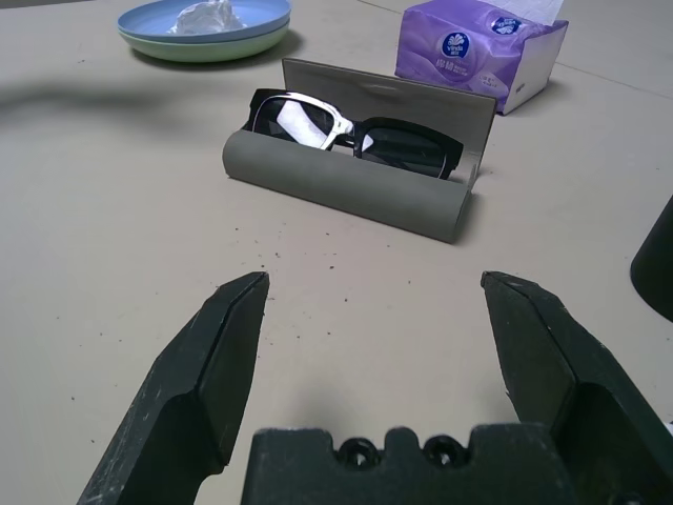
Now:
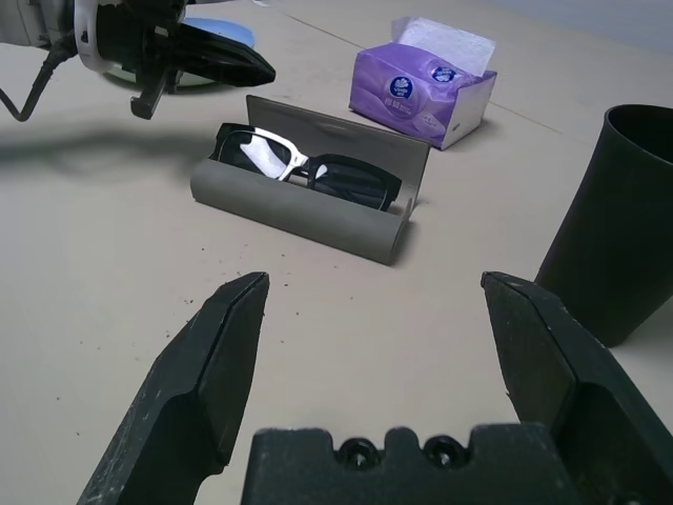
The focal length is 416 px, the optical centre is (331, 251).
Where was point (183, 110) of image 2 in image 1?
[216, 85]
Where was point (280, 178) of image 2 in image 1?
[322, 147]
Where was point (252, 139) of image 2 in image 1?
[289, 104]
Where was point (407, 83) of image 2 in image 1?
[463, 39]
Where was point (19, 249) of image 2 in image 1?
[39, 233]
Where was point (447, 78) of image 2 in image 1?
[510, 29]
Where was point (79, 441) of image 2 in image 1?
[91, 453]
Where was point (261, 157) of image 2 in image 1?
[300, 125]
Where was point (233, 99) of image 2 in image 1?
[272, 71]
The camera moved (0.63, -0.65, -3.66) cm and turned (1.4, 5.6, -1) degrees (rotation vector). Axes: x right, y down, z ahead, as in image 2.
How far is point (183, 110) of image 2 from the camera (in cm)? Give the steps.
Match in image 1: (216, 85)
Lens distortion: small
Without the rotation = (216, 85) rotated by (-1.4, -5.6, 1) degrees = (175, 89)
Disparity in y = 89 − 110 = -21 px
Pixels from centre = 89 − 251 = -162 px
Depth = (focal length × move down − pixels from centre × move ahead) / disparity = (416 × (-0.65) − (-162) × (-3.66)) / (-21) = (-270.4 − 592.92) / (-21) = -863.32 / (-21) = 41.1 cm
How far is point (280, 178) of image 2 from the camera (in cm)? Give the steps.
Match in image 1: (322, 147)
Lens distortion: small
Without the rotation = (322, 147) rotated by (-1.4, -5.6, 1) degrees = (283, 157)
Disparity in y = 157 − 178 = -21 px
Pixels from centre = 157 − 251 = -94 px
Depth = (focal length × move down − pixels from centre × move ahead) / disparity = (416 × (-0.65) − (-94) × (-3.66)) / (-21) = (-270.4 − 344.04) / (-21) = -614.44 / (-21) = 29.3 cm
